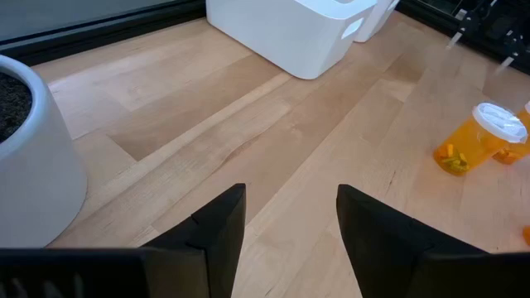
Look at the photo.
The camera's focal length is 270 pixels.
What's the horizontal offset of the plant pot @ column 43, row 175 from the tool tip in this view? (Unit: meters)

Left by 0.117 m

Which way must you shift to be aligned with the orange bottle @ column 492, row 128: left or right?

Right

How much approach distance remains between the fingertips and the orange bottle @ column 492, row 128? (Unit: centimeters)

Roughly 13.2 cm

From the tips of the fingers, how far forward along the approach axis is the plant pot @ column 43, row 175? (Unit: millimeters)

Roughly 19 mm

